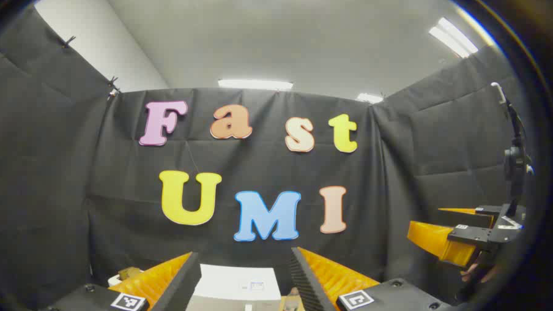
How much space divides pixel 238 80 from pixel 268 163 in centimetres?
232.6

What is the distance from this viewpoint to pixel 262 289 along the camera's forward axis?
0.555 m

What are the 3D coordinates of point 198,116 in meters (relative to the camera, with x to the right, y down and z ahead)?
(-0.481, -0.288, 1.133)

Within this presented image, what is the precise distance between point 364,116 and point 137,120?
1.605 m

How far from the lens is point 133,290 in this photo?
0.060 metres

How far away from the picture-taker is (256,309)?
0.448 metres

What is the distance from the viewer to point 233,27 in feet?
6.232

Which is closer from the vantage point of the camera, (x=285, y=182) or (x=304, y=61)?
(x=285, y=182)

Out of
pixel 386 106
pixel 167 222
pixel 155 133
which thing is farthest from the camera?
pixel 386 106

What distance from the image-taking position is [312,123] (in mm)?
1246

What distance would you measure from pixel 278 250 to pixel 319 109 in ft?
3.441

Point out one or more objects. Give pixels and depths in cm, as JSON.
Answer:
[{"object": "microwave oven", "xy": [233, 299], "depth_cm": 46.5}]

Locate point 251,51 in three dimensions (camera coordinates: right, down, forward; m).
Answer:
(-0.286, -1.665, 2.366)

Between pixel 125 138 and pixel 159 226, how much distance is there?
67.6 cm

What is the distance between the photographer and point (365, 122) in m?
1.331

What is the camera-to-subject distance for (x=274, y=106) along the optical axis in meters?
1.239

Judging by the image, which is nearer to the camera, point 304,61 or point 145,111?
point 145,111

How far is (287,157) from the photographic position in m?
1.147
